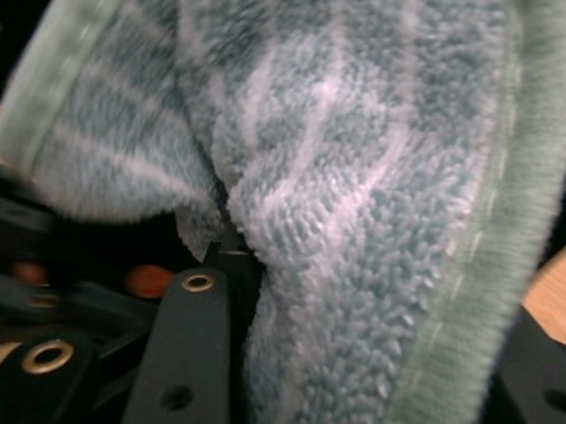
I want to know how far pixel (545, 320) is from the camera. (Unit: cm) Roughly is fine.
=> 34 cm
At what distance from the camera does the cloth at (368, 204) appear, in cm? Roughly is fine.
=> 6 cm
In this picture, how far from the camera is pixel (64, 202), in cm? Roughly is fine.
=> 9 cm
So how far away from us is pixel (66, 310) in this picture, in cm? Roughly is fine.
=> 14 cm
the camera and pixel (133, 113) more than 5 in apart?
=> nope
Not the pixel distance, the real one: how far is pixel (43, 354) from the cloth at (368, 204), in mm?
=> 59 mm
